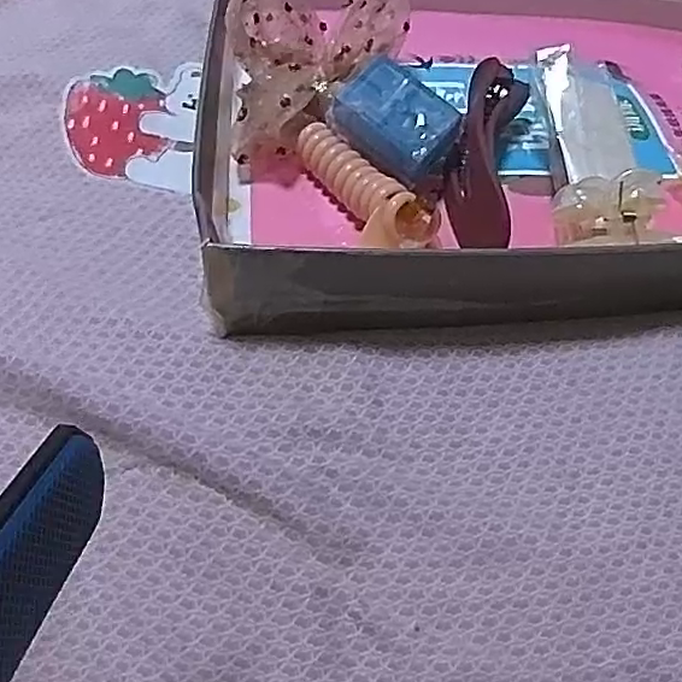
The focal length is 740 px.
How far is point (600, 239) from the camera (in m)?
0.246
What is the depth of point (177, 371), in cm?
21.4
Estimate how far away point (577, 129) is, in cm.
28.8
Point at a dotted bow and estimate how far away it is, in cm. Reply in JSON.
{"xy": [274, 36], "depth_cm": 29.9}
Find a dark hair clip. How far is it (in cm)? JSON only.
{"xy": [486, 177], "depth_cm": 26.4}
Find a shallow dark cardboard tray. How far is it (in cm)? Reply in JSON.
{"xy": [522, 298], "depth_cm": 23.4}
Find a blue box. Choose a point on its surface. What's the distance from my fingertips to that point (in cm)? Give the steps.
Where the fingertips would meet: at (397, 427), depth ≈ 13.1 cm
Blue box: at (395, 117), depth ≈ 27.2 cm
Forward = object depth − fingertip depth = 27.2 − 13.1 = 14.1 cm
Right of the fingertips ≈ -0.1 cm
Down from the fingertips ≈ -7.8 cm
Distance = √(forward² + right² + down²) = √(14.1² + (-0.1)² + (-7.8)²) = 16.1 cm
